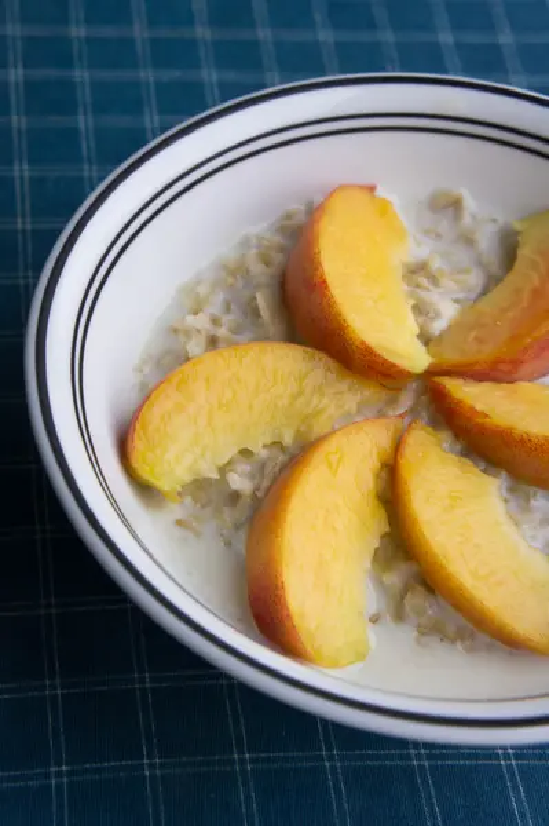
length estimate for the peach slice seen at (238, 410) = 6.3 cm
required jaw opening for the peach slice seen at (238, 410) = 2.4 cm
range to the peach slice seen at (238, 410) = 37.0 cm
